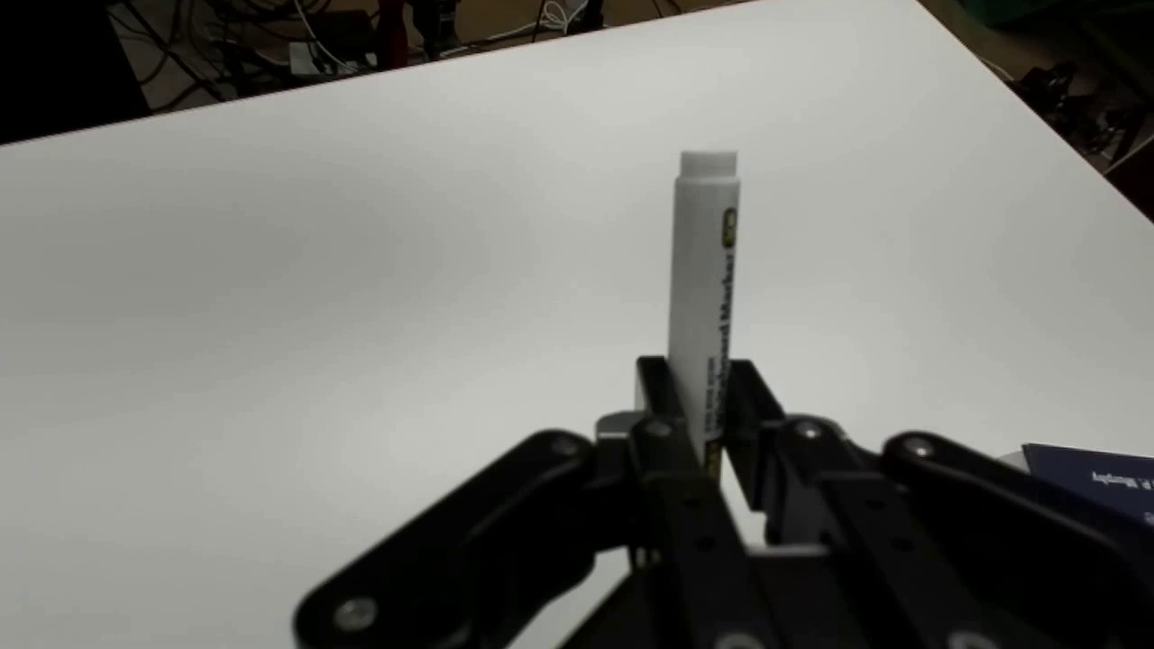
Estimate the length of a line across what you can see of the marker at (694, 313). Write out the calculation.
Physical size ≈ 1.4 cm
Edges: (670, 312), (731, 315)
Size in the image = sqrt((731 - 670)^2 + (315 - 312)^2) = 61 px
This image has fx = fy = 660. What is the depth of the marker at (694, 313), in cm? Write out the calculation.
Depth = focal length * physical size / size in the image = 660 * 1.4 / 61 = 15.1 cm
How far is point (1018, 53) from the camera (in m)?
2.19
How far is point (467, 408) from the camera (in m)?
0.31
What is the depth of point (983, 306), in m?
0.43
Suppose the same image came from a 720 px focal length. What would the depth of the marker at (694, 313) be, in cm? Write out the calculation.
Depth = focal length * physical size / size in the image = 720 * 1.4 / 61 = 16.5 cm
